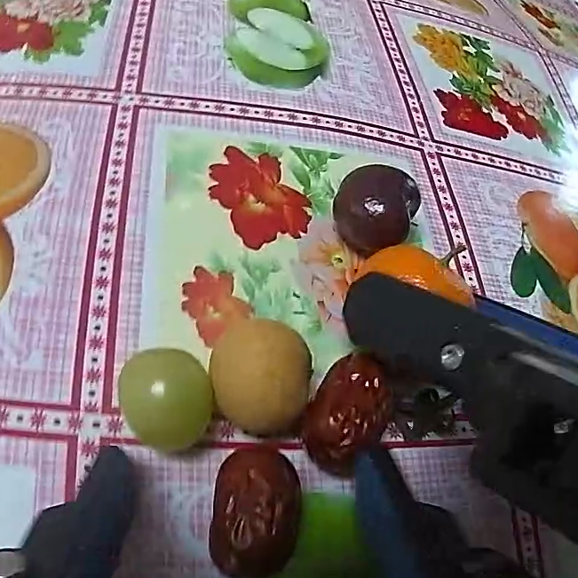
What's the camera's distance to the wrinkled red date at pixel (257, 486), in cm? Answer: Roughly 11.6 cm.
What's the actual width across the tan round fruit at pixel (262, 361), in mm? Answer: Roughly 23 mm.
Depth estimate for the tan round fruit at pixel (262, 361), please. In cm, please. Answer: Roughly 12.4 cm.
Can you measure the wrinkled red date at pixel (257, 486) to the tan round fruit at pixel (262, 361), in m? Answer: Roughly 0.028 m.
